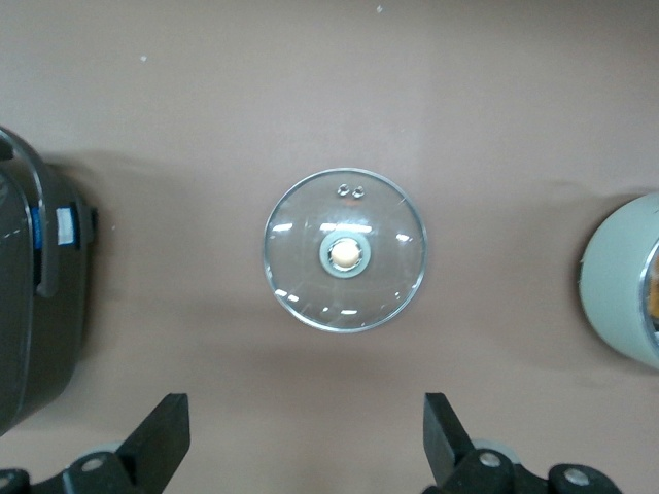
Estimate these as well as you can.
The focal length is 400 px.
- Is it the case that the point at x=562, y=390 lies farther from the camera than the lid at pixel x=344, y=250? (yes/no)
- Yes
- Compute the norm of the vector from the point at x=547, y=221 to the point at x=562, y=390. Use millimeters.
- Close to 261 mm.
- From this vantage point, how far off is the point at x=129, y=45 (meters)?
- The camera is 0.556 m from the point at x=129, y=45.
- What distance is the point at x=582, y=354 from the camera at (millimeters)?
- Roughly 600 mm.
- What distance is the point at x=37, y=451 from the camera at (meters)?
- Estimated at 0.615 m.
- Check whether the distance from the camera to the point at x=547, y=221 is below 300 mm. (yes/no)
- No
